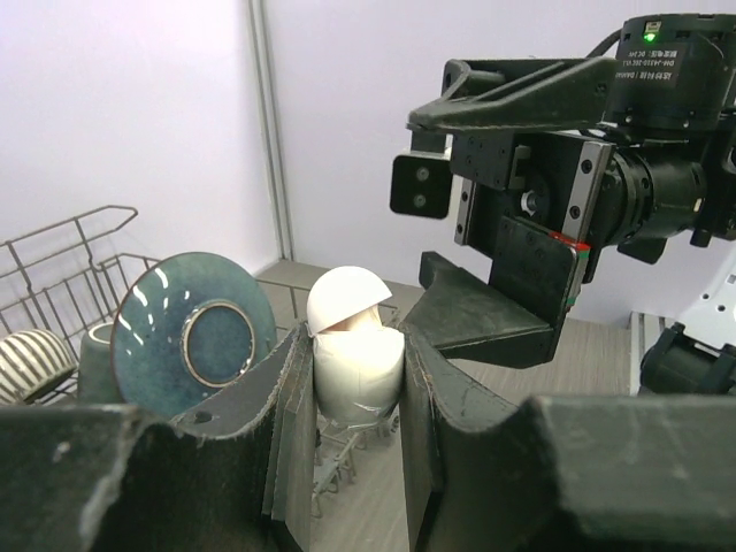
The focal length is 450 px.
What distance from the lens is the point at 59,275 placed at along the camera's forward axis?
0.630m

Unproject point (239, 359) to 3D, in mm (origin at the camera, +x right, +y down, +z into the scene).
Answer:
(-145, 91, 505)

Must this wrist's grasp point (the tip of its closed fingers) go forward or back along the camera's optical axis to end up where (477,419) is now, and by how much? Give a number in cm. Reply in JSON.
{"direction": "back", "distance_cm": 7.8}

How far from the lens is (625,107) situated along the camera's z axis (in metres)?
0.234

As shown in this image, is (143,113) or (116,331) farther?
(143,113)

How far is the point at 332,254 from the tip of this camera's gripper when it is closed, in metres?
0.868

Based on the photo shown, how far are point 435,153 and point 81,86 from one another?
57.3 cm

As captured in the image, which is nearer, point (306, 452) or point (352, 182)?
point (306, 452)

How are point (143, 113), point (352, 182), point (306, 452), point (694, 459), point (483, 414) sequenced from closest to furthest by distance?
point (694, 459) → point (483, 414) → point (306, 452) → point (143, 113) → point (352, 182)

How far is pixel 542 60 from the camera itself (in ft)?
0.599

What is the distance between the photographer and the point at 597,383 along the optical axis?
2.005 ft

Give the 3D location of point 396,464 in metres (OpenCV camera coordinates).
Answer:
(0.030, 0.209, 0.506)

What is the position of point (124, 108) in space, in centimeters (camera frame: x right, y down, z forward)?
(-36.7, -25.5, 67.2)

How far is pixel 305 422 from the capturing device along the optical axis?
0.104 meters

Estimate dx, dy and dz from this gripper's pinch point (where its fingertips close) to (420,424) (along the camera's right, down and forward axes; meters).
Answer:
(0.013, 0.010, -0.062)

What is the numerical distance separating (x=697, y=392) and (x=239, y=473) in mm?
492

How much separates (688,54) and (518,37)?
535 mm

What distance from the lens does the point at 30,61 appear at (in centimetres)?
55.6

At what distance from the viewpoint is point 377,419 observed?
11.2cm

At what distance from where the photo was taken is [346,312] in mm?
112

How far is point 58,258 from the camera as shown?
2.049 ft

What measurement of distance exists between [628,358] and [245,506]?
0.722 metres

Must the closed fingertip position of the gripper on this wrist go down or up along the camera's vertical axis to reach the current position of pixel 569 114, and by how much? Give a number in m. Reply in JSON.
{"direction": "up", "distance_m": 0.076}

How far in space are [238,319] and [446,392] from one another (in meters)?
0.454

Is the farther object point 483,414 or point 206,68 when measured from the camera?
point 206,68

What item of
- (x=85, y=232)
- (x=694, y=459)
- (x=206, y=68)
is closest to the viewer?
(x=694, y=459)

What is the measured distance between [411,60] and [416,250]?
0.344 meters
